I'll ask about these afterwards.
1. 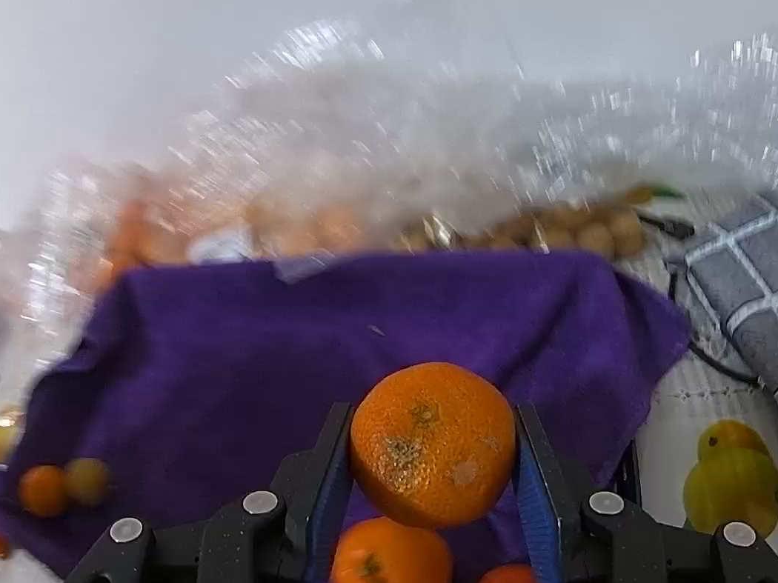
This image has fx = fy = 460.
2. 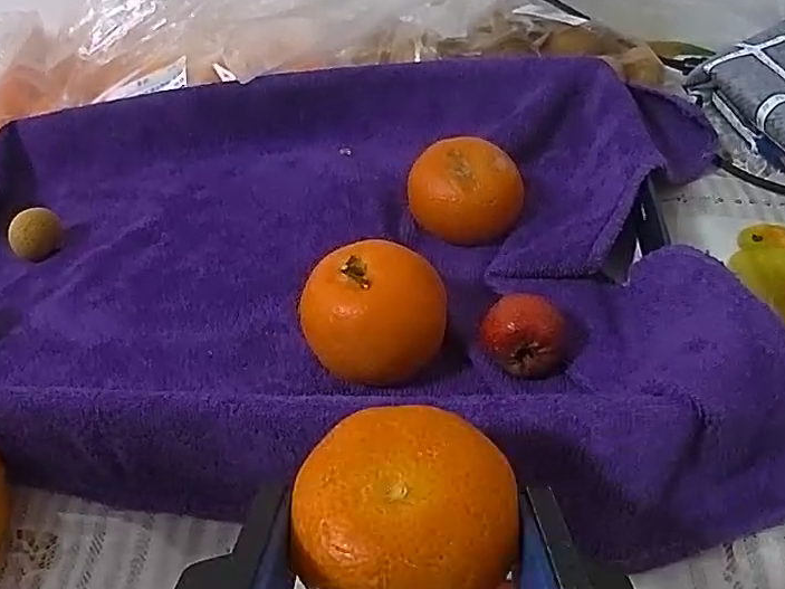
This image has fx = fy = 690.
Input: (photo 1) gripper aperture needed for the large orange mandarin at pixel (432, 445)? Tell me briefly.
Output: Around 3.8 centimetres, I'd say.
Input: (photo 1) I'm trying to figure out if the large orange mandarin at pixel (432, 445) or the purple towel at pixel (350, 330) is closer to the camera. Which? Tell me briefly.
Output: That would be the large orange mandarin.
